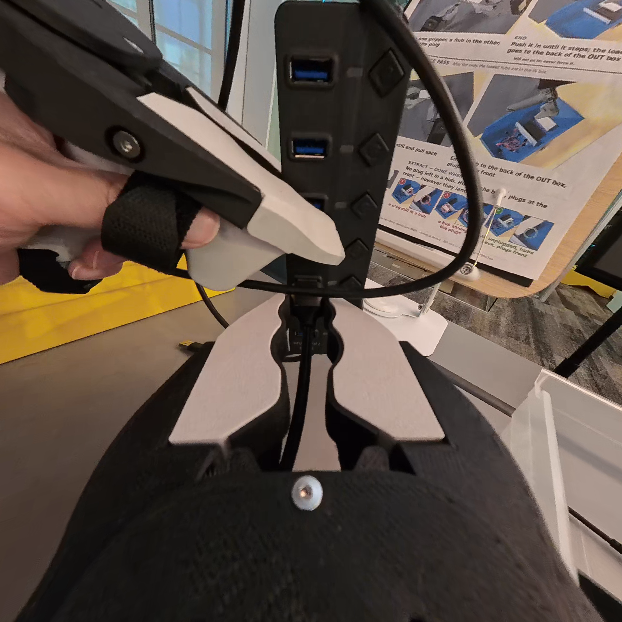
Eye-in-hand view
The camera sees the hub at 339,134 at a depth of 9.9 cm.
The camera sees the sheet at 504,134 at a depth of 28.2 cm.
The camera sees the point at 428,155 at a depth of 31.7 cm.
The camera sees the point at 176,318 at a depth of 32.2 cm.
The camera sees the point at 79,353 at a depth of 25.1 cm.
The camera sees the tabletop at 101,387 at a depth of 22.8 cm.
